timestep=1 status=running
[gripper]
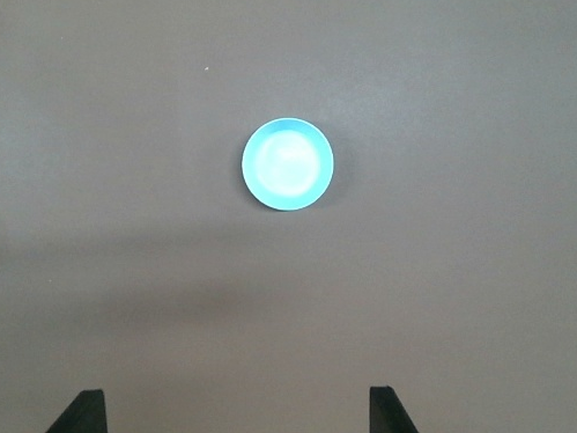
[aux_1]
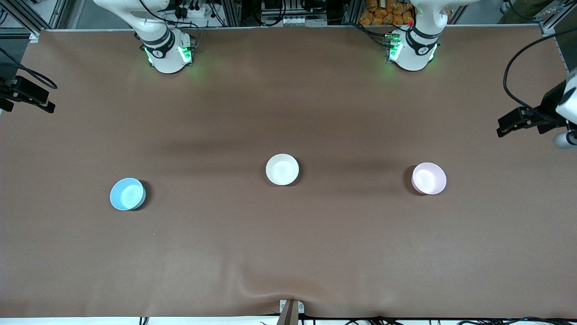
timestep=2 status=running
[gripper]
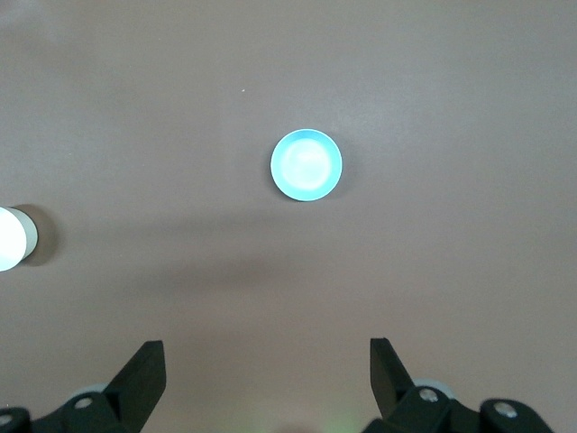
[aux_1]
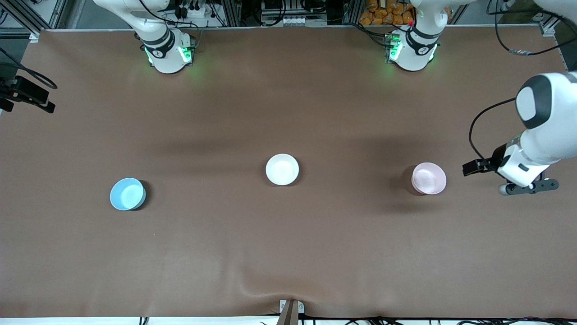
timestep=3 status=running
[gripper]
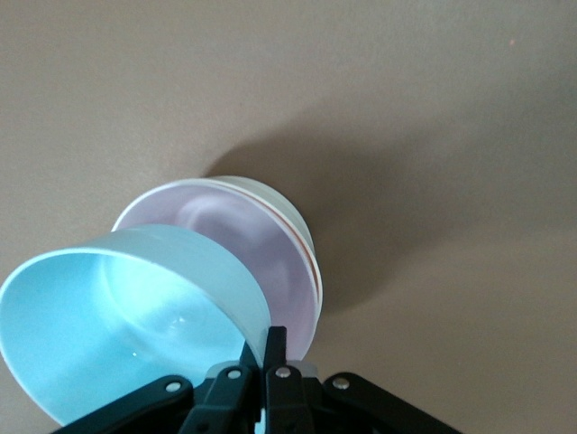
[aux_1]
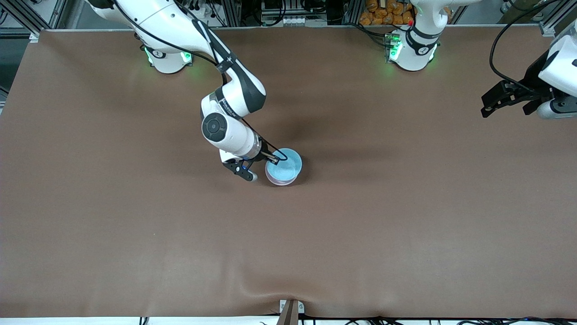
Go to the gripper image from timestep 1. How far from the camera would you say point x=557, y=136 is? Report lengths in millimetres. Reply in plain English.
It's 642 millimeters away.
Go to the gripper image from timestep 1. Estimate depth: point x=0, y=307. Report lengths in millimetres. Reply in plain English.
653 millimeters from the camera.
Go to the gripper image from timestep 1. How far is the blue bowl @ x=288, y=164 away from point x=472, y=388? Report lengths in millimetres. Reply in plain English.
About 442 millimeters apart.
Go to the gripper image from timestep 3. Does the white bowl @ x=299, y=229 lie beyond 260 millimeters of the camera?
no
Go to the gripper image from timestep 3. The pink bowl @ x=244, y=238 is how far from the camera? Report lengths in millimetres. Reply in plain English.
Its depth is about 214 millimeters.
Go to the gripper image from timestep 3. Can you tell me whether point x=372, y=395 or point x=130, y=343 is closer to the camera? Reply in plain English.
Point x=372, y=395, it seems.
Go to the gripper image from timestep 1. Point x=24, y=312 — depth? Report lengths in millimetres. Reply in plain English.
Close to 655 millimeters.
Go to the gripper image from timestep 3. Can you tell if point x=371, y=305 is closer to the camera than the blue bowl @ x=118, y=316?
no
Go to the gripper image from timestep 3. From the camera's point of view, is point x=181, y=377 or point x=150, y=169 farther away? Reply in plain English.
Point x=150, y=169, I'd say.
